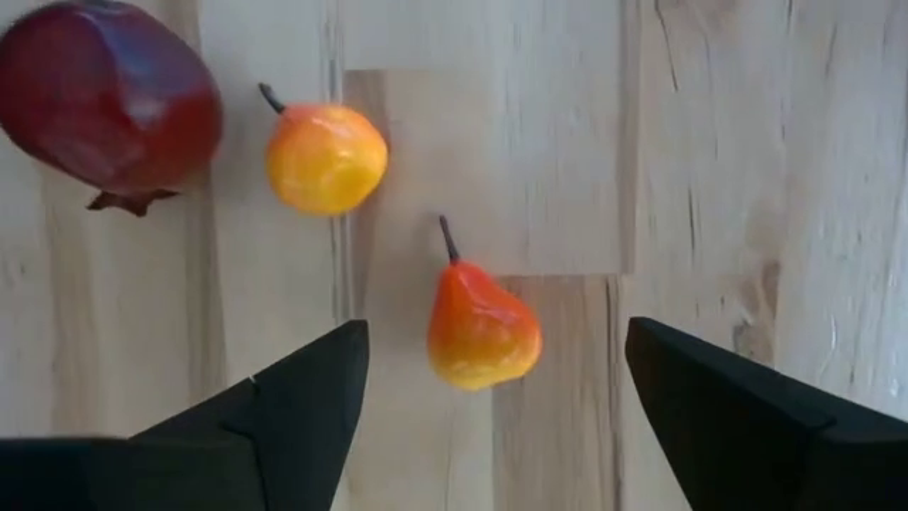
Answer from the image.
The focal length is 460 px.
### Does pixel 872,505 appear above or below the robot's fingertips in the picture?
below

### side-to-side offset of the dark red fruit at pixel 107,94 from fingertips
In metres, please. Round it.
0.09 metres to the left

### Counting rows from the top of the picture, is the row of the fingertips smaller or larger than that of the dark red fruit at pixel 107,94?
larger

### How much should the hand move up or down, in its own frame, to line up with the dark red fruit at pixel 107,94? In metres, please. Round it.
0.05 metres up

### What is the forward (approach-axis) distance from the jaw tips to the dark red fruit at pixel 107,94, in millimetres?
~11 millimetres

